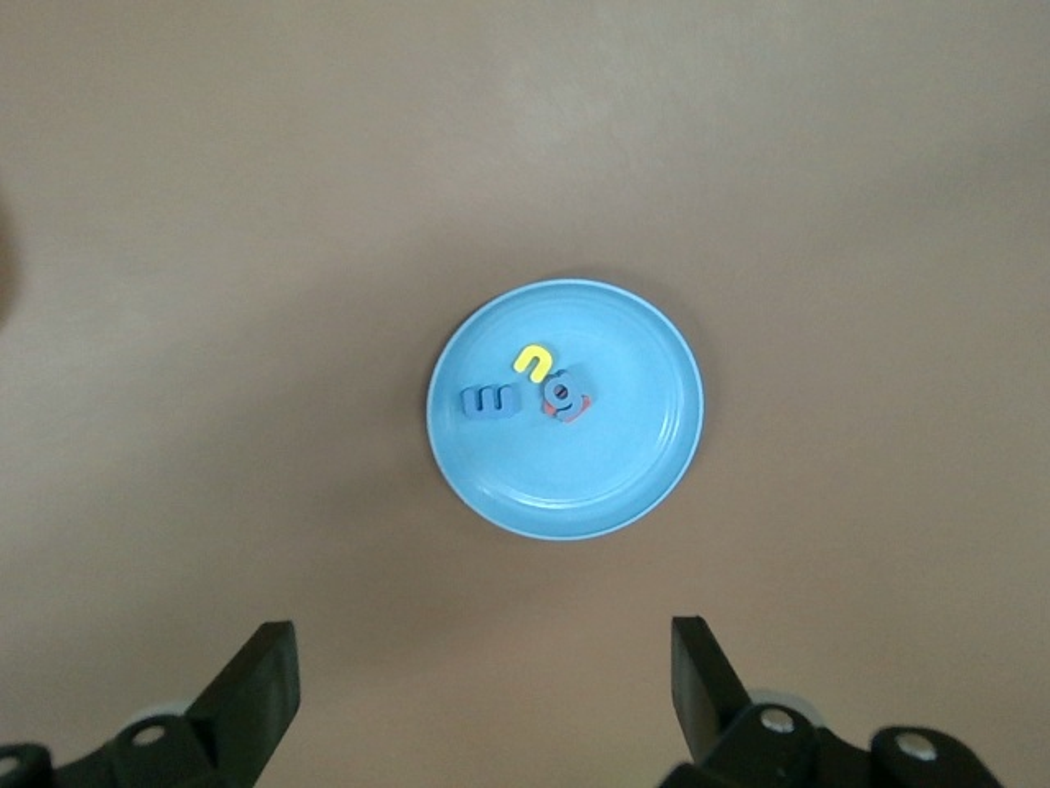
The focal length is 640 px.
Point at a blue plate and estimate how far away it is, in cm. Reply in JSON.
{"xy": [552, 471], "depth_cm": 49.1}
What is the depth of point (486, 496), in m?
0.485
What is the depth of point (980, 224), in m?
0.447
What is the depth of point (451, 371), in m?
0.457
